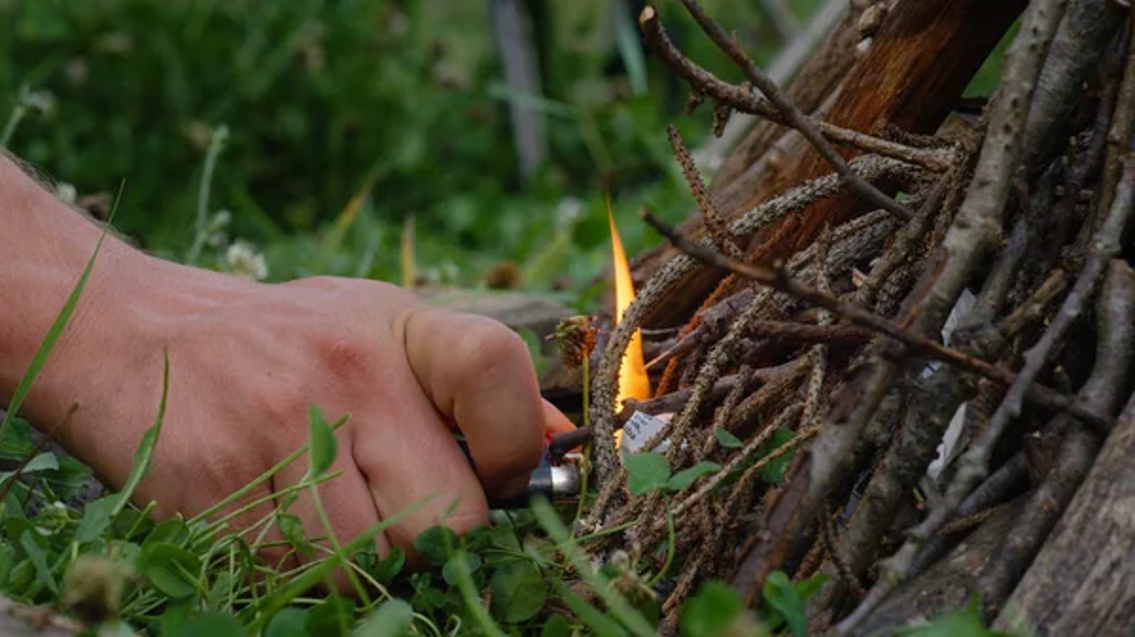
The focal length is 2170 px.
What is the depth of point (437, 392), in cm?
59.7
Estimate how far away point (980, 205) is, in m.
0.512
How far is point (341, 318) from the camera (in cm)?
62.6
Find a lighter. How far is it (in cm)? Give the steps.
Pixel: (541, 481)
Edge pixels: (471, 464), (581, 481)
Span in pixels = √((581 - 471)² + (481 - 464)²) = 111 px
Actual span ≈ 3.2 cm
Depth = focal length · actual span / span in pixels = 2170 · 3.2 / 111 = 62.6 cm
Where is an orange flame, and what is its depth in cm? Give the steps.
Pixel: (623, 299)
Edge pixels: (610, 201), (617, 441)
Span in pixels = √((617 - 610)² + (441 - 201)²) = 240 px
Actual span ≈ 7.1 cm
Depth = focal length · actual span / span in pixels = 2170 · 7.1 / 240 = 64.2 cm
